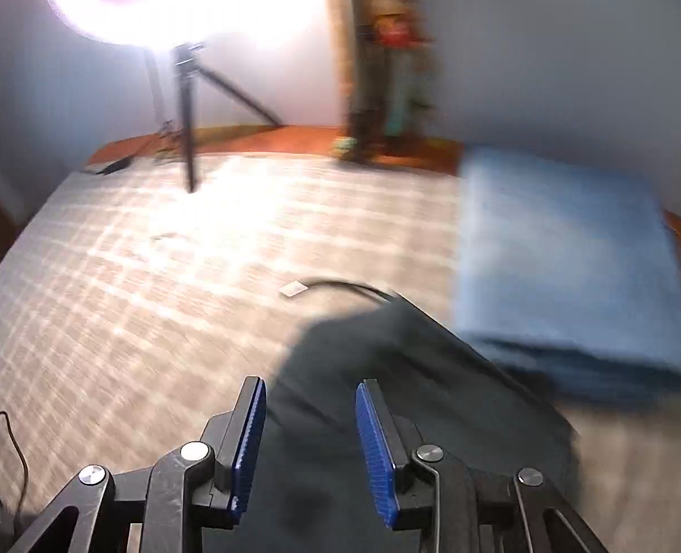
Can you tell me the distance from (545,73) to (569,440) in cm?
35.8

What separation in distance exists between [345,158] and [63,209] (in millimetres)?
497

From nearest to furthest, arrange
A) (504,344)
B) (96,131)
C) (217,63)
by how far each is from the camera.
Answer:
(504,344), (217,63), (96,131)

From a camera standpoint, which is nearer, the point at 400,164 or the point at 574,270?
the point at 574,270

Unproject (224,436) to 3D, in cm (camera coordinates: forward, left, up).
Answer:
(7.8, 2.9, -4.1)

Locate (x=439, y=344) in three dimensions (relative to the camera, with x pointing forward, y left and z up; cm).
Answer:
(22.0, -6.6, -4.4)

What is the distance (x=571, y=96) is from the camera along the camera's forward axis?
11.42 inches

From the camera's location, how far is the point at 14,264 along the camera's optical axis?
407mm

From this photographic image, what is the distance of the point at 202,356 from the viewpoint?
27.4 centimetres

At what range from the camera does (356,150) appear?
379 mm

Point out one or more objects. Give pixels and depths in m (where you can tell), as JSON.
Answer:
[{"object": "thin dark cord", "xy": [340, 284]}, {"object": "tripod", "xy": [186, 94], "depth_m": 0.352}]

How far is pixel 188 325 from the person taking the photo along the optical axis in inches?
11.54

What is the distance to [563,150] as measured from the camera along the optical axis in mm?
348

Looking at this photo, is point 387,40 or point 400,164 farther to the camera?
point 400,164

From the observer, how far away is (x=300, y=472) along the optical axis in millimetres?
183

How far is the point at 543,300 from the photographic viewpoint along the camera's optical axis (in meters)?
0.235

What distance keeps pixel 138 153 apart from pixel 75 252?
0.221 m

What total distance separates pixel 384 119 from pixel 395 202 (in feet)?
0.322
